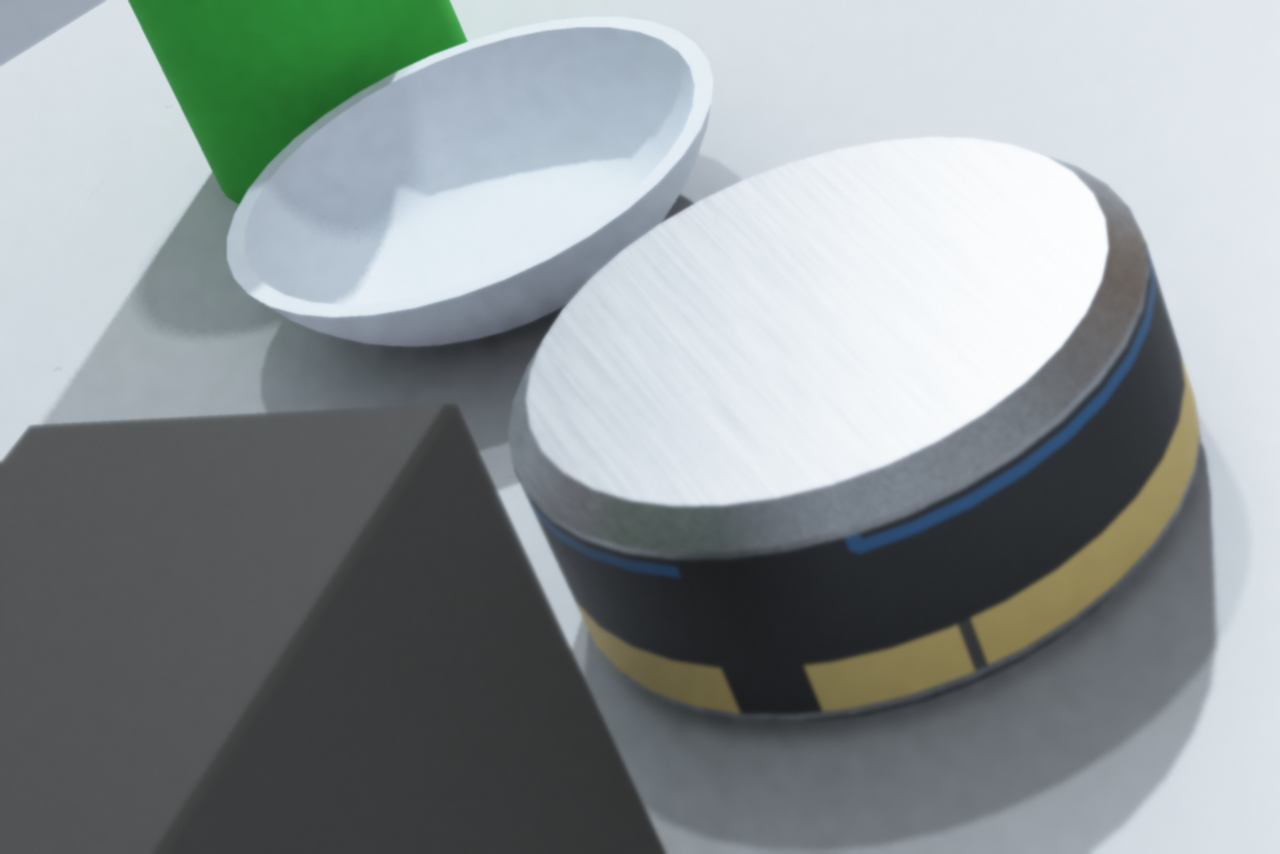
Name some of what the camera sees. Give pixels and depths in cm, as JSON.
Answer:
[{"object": "bowl", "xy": [476, 183], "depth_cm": 54.1}]

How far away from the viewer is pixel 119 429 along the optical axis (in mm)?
361

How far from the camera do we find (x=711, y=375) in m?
0.411

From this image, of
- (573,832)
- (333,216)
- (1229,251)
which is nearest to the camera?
(573,832)

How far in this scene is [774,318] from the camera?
1.366 ft

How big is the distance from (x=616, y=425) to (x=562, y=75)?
0.144 meters

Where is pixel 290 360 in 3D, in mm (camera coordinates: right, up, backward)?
(-56, 11, -524)

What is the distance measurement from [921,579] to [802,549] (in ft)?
0.049

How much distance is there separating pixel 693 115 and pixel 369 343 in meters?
0.061

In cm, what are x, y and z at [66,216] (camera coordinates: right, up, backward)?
(-10.4, 3.8, -59.6)

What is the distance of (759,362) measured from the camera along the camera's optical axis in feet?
1.343

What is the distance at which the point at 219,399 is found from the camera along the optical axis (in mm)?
522

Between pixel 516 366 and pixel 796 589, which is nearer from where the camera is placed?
pixel 796 589

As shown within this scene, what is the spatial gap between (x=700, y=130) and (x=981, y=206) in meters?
0.084

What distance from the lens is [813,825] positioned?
0.390 meters

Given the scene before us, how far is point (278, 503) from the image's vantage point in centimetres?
33.7

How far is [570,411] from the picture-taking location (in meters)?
0.415

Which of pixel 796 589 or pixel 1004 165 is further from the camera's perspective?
pixel 1004 165
